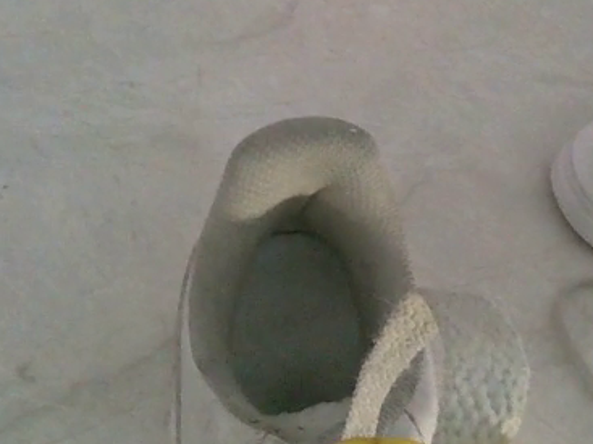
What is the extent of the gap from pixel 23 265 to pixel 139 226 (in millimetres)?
49

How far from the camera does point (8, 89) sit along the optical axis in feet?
1.07

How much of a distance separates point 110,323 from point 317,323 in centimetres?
9.1

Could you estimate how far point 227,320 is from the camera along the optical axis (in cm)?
19.1

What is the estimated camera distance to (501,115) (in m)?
0.37

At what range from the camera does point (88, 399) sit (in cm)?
25.4

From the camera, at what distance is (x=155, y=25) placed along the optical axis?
36.4 centimetres

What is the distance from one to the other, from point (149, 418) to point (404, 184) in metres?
0.17

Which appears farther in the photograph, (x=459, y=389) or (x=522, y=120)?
(x=522, y=120)

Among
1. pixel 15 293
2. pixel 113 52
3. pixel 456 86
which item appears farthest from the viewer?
pixel 456 86

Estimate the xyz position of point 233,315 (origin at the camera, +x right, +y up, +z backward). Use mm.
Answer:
(-19, -29, -198)

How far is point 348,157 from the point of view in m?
0.19

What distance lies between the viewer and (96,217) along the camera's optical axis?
0.30 meters

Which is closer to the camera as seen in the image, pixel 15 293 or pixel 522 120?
pixel 15 293

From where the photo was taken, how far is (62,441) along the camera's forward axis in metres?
0.24

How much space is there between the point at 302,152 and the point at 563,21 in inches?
12.69

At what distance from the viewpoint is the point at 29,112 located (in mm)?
322

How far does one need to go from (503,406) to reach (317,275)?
0.597 feet

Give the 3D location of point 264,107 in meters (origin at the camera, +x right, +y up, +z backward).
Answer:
(-0.016, 0.061, -0.343)

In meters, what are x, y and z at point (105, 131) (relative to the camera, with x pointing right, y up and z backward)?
(-0.091, 0.044, -0.322)

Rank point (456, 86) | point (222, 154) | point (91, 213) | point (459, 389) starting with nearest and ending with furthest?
point (459, 389)
point (91, 213)
point (222, 154)
point (456, 86)

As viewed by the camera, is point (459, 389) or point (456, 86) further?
point (456, 86)

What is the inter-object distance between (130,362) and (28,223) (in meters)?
0.08
